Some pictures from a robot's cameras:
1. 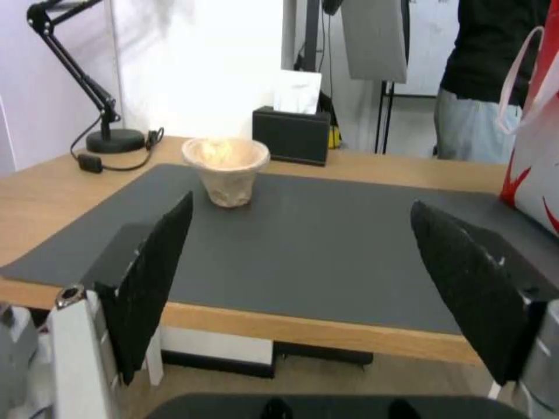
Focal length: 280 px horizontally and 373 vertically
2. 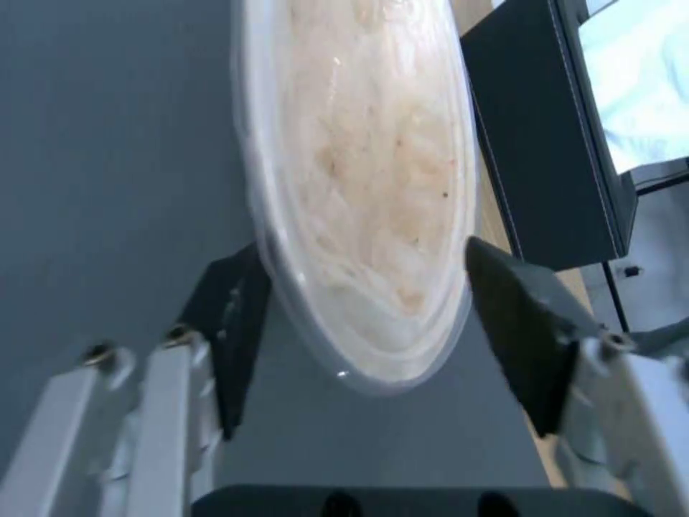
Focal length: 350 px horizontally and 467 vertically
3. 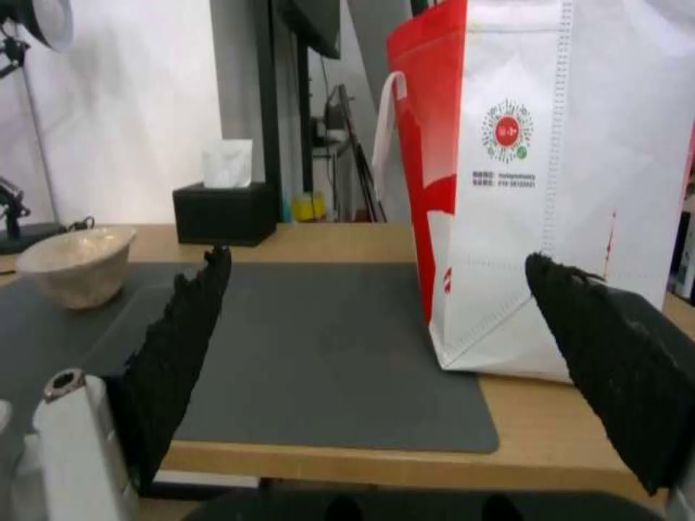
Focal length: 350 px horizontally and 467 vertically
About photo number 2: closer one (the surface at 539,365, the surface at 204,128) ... surface at 539,365
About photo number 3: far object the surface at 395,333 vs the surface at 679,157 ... surface at 395,333
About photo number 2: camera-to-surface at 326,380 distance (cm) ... 20
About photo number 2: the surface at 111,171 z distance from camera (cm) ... 14
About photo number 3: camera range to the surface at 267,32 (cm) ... 96
